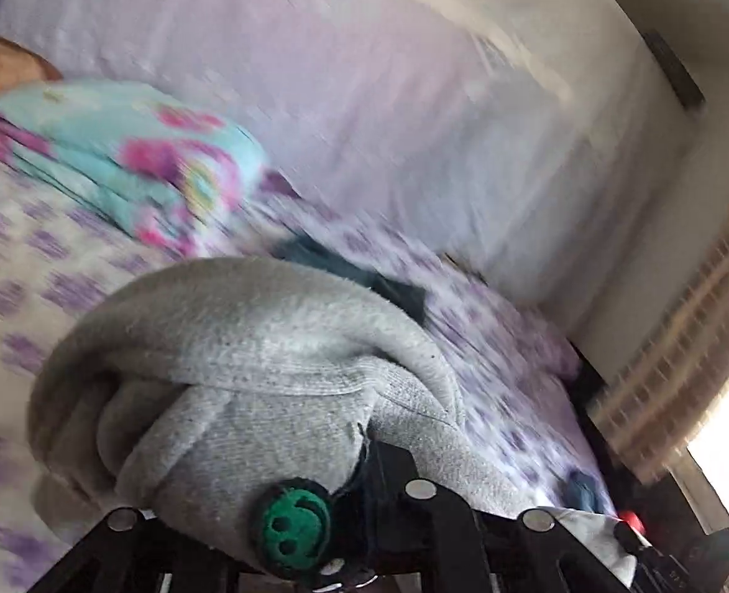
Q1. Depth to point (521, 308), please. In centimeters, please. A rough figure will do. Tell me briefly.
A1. The camera is 107 centimetres from point (521, 308).

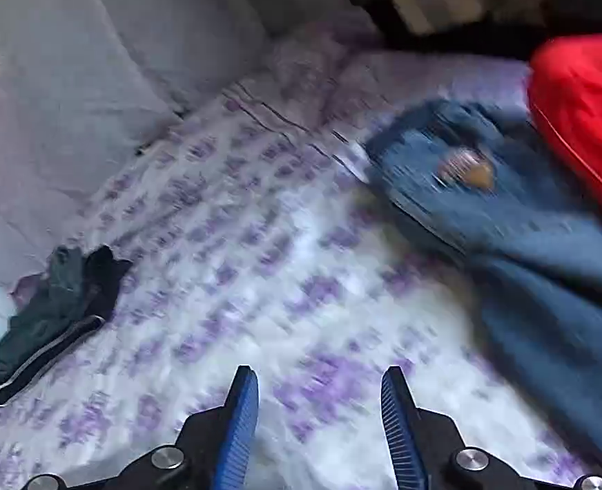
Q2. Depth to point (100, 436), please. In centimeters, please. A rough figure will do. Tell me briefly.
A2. The camera is 30 centimetres from point (100, 436).

